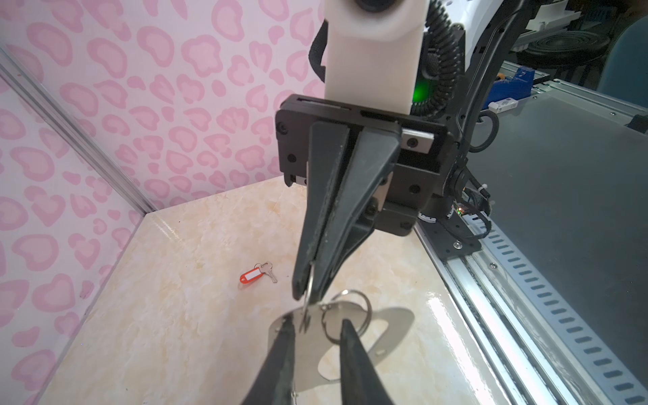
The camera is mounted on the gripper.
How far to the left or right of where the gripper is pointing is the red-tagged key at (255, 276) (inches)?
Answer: 4.4 left
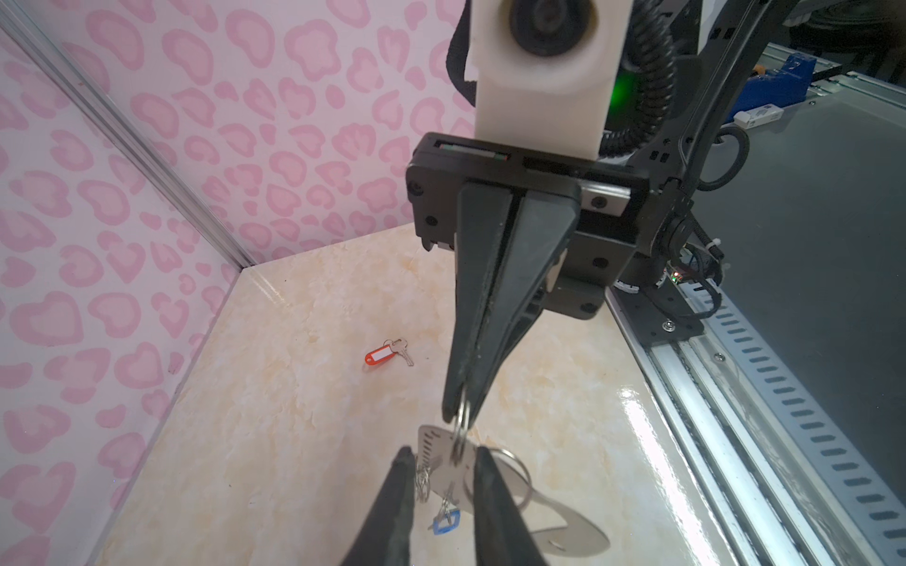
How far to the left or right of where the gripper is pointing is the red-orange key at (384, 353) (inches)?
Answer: 3.1 left
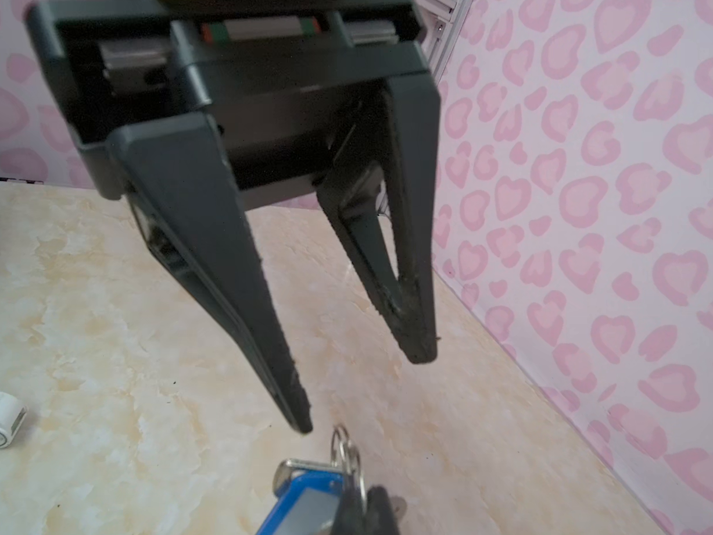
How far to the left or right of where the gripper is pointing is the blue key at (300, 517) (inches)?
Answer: 0.7 left
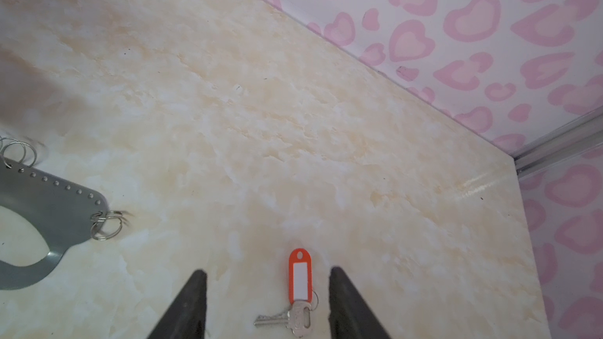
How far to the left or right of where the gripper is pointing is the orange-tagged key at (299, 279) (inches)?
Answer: 1.3 right
